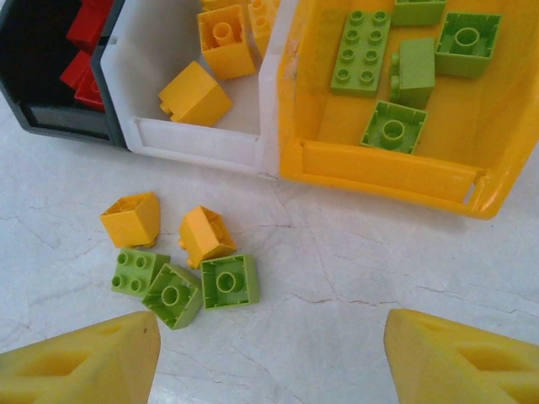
Camera directions only: what left/right, up/down and forward/back move takes the white container near x=154, y=38 to the orange bin near x=480, y=136?
1) left: 205 mm, down: 78 mm, back: 41 mm
2) right: 205 mm, down: 78 mm, back: 41 mm
3) right: 205 mm, up: 78 mm, back: 41 mm
4) left: 205 mm, up: 78 mm, back: 41 mm
Answer: 2)
From the camera's view, is the gripper positioned to the right of the black container near x=36, y=52?
1) Yes
2) No
Answer: 1)
When the orange bin near x=480, y=136 is moved to the black container near x=36, y=52, is the motion up or down in the image?
1) down
2) up
Answer: 2)
